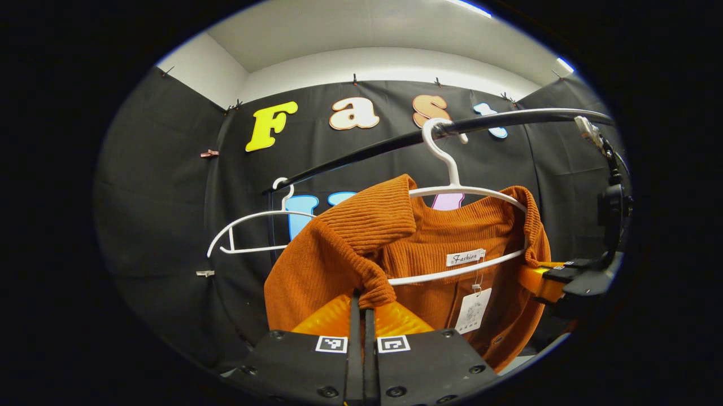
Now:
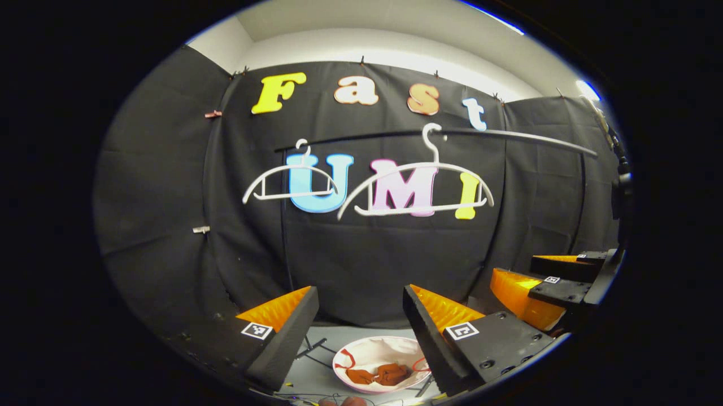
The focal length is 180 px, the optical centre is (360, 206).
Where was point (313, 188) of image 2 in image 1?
hidden
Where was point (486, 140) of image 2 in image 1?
[508, 145]
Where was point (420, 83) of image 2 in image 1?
[422, 94]
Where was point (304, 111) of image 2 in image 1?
[299, 144]
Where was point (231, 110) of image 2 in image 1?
[227, 149]
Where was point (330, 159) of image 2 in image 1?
[332, 198]
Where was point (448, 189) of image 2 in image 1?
hidden
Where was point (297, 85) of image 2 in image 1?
[289, 116]
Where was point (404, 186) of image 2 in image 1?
hidden
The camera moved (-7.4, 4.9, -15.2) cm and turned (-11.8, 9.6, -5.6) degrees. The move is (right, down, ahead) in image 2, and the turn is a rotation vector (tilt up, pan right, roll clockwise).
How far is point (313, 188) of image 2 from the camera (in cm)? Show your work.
Same point in image 1: hidden, so can't triangulate
Depth ≈ 82.6 cm
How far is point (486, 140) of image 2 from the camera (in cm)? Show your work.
Same point in image 1: (508, 145)
Lens distortion: too large to triangulate
Depth ≈ 87.9 cm
